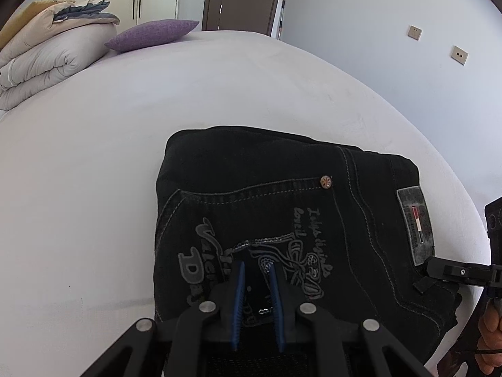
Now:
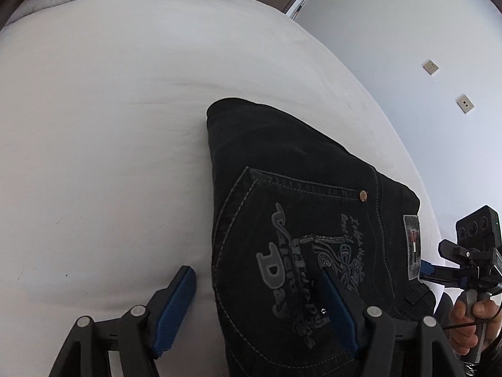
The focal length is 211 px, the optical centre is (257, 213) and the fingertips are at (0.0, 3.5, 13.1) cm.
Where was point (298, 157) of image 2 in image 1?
[234, 167]
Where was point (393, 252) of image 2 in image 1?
[386, 235]
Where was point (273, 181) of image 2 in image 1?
[202, 200]
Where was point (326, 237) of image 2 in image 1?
[270, 238]
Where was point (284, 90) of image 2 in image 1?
[247, 106]
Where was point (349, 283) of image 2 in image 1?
[304, 281]
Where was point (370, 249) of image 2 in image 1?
[341, 238]
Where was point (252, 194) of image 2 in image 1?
[179, 211]
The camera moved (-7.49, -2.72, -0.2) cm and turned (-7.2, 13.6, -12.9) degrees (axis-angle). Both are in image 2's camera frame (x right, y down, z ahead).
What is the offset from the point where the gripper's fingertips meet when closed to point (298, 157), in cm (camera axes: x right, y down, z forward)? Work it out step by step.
Same point in image 1: (234, 167)
Lens distortion: small
Corrected for the turn = (234, 167) rotated by (7.2, -13.6, 12.9) degrees = (195, 125)
Parallax in x = 195 - 298 = -103 px
Pixels from centre = 195 - 257 = -62 px
Depth = (focal length * move right - pixels from centre * move ahead) / parallax = (211 * (-7.49) - (-62) * (-0.2)) / (-103) = (-1580.39 - 12.4) / (-103) = -1592.79 / (-103) = 15.5 cm
Right of the camera ≈ 3.1 cm
Down from the camera ≈ -4.2 cm
From the fingertips = (right, down, depth) - fingertips = (3.1, -4.2, 15.5) - (0.0, 3.5, 13.1) = (3.1, -7.7, 2.4) cm
Between the fingers? no
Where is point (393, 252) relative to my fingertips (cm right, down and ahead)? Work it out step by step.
Same point in image 1: (386, 235)
Lens distortion: too large to triangulate
Depth by eye ≈ 17.6 cm
Right of the camera ≈ 13.4 cm
Down from the camera ≈ 3.9 cm
From the fingertips = (right, down, depth) - fingertips = (13.4, 3.9, 17.6) - (0.0, 3.5, 13.1) = (13.4, 0.4, 4.5) cm
Between the fingers? no
